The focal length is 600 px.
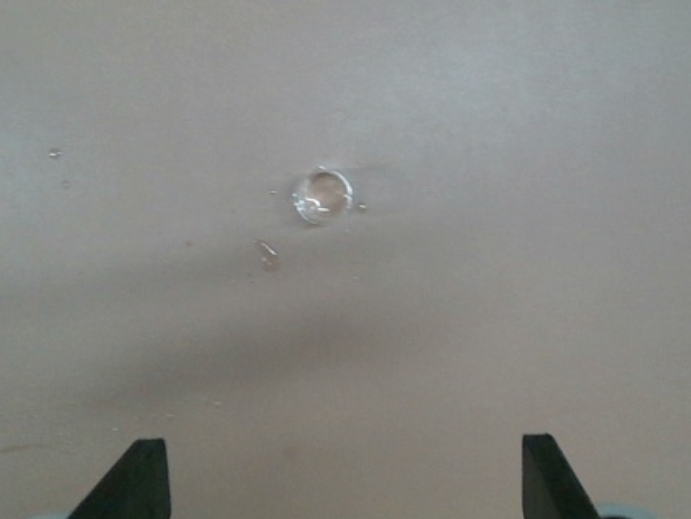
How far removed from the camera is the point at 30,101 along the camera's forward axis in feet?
1.92

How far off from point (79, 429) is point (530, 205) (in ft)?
1.68

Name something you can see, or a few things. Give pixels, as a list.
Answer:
- small clear glass [323, 198]

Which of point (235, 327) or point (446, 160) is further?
point (235, 327)

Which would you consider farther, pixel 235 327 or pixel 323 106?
pixel 235 327

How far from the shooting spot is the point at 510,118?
56.7 centimetres

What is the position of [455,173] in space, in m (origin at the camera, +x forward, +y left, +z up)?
(0.579, -0.108, 0.085)

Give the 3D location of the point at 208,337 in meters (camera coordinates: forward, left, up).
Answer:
(0.620, 0.136, -0.078)

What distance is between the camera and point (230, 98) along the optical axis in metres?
0.58

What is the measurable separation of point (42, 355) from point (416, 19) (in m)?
0.50

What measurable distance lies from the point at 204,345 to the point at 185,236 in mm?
112

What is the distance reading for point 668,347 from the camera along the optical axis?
0.60 metres

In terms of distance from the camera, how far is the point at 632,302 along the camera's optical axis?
0.59 metres

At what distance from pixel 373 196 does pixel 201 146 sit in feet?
0.57

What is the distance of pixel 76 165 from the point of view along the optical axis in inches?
23.40

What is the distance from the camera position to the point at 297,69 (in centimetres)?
56.8

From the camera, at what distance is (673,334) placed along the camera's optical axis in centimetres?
59.9

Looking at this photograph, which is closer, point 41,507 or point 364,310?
point 364,310
